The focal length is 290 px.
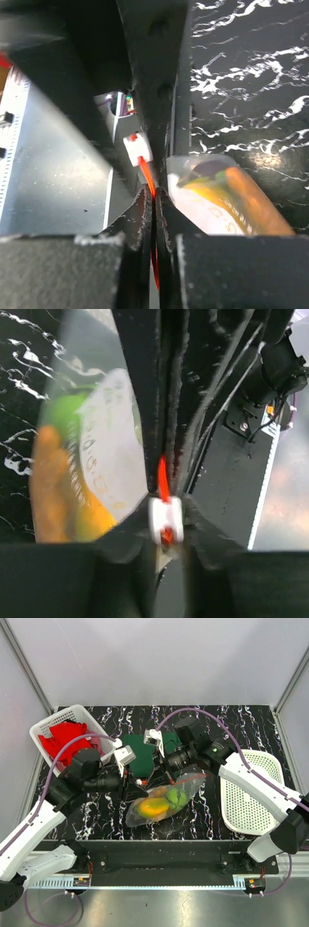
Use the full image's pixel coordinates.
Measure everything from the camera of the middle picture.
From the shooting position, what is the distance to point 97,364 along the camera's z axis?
1.488 feet

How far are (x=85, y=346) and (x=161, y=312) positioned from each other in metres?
0.42

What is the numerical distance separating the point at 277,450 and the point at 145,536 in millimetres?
507

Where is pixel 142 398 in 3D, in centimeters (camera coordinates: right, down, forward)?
(-0.4, -2.2, 9.7)

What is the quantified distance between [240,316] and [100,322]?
0.45 meters

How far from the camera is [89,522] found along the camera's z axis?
0.19 m

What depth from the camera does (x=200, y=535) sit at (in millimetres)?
89

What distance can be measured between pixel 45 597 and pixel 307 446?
629 millimetres

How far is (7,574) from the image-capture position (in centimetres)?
3.4

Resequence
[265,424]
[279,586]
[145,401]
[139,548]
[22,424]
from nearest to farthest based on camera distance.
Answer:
1. [279,586]
2. [139,548]
3. [145,401]
4. [22,424]
5. [265,424]

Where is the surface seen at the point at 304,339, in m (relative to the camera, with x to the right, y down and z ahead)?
(0.208, -0.172, 0.386)

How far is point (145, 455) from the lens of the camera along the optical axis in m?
0.11

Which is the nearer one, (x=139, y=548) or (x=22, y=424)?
(x=139, y=548)

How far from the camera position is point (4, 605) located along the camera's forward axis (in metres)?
0.03

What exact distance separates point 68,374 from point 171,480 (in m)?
0.37

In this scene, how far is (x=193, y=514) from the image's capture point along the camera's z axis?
108 mm

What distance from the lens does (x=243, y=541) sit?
0.45 meters

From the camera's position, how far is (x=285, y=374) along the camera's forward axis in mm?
422

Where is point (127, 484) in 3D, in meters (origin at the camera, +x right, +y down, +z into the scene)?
(-0.015, 0.012, 0.171)

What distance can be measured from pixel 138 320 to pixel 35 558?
0.07m

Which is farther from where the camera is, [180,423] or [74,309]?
[74,309]

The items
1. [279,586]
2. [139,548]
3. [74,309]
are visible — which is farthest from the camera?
[74,309]

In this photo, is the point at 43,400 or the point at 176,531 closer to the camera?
the point at 176,531
